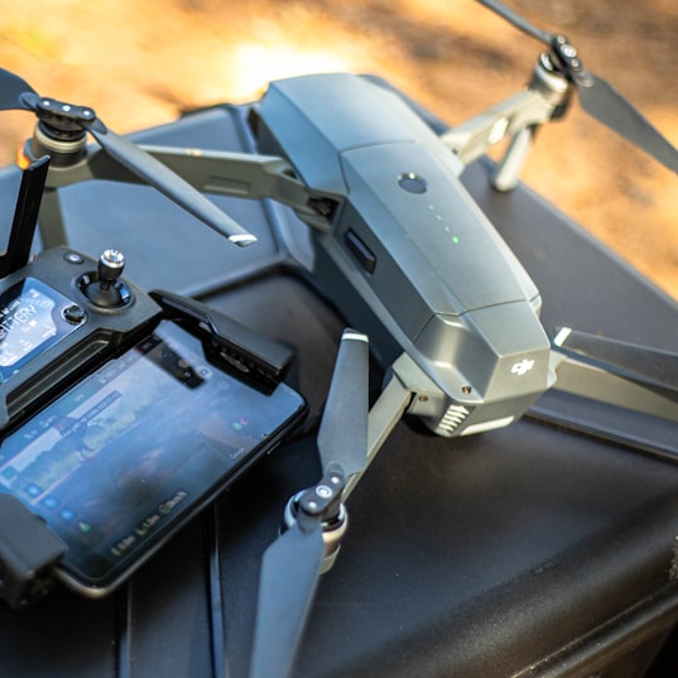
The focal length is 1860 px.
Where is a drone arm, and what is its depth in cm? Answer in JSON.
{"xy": [203, 174], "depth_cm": 103.9}
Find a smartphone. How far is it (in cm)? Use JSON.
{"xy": [135, 453], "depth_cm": 92.1}
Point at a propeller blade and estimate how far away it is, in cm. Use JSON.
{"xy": [283, 609], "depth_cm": 84.6}
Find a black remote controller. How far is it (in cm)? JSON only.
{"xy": [3, 356], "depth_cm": 92.3}
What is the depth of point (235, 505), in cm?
94.8
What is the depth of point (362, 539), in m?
0.95
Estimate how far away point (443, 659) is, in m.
0.93
